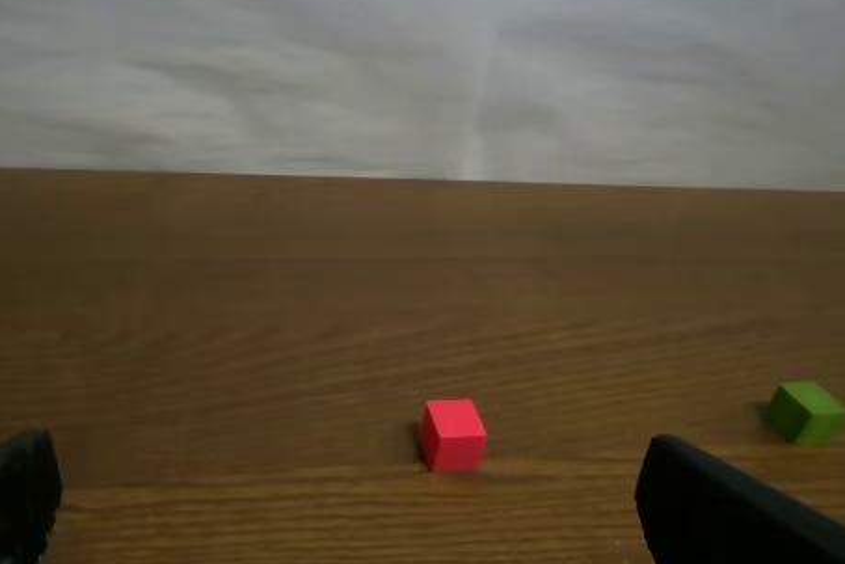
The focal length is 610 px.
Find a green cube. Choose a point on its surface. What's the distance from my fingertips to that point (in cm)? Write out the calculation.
Where the fingertips would meet: pixel (341, 472), depth: about 9.6 cm
Green cube: pixel (810, 414), depth: about 35.4 cm
Forward = object depth - fingertip depth = 35.4 - 9.6 = 25.8 cm
Right of the fingertips: about 27.8 cm
Down from the fingertips: about 6.2 cm
Total distance = sqrt(forward^2 + right^2 + down^2) = sqrt(25.8^2 + 27.8^2 + 6.2^2) = 38.4 cm
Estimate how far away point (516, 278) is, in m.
0.501
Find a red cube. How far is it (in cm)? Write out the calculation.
Location: (453, 434)
Edges: (453, 401), (453, 471)
Size in the image = 471 - 401 = 70 px
Actual size: about 3.6 cm
Depth = focal length * actual size / size in the image = 610 * 3.6 / 70 = 31.4 cm
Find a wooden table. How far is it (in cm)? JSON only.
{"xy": [224, 322], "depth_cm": 41.4}
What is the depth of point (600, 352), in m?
0.423
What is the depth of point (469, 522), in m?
0.296
